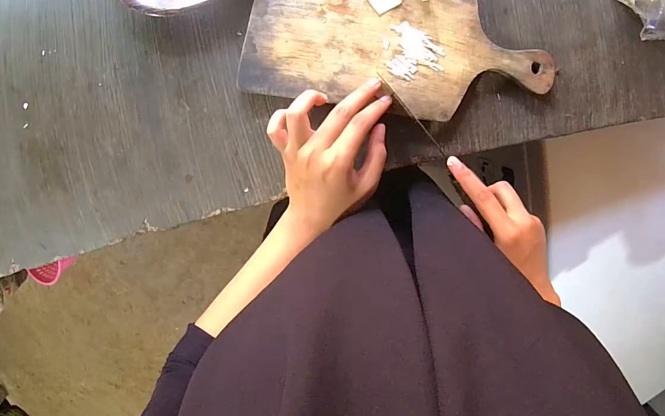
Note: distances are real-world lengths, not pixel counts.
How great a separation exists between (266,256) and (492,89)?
11.36 inches

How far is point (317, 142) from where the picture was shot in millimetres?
302

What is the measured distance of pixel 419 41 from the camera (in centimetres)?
31.9

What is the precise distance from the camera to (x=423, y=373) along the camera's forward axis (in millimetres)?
164

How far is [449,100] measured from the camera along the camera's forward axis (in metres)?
0.332

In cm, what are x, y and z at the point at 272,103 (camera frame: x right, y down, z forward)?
(-6.0, -10.1, 34.4)

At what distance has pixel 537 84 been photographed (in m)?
0.330

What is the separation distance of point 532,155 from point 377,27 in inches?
13.15

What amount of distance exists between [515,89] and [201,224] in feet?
4.136

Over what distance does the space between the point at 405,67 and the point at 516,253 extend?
200mm

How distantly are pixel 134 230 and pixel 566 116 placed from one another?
51.3 cm

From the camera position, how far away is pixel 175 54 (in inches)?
12.91

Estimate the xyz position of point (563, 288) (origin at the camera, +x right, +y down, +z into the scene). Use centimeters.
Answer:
(38.4, 13.8, 51.9)

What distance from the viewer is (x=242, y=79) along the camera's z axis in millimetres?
323

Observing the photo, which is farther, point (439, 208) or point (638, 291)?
point (638, 291)

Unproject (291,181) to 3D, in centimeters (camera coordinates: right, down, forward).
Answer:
(-3.8, -2.4, 34.0)

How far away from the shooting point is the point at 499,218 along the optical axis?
0.294 metres

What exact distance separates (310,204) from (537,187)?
374 millimetres

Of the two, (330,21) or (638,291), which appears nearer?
(330,21)

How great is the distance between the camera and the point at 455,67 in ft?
1.066
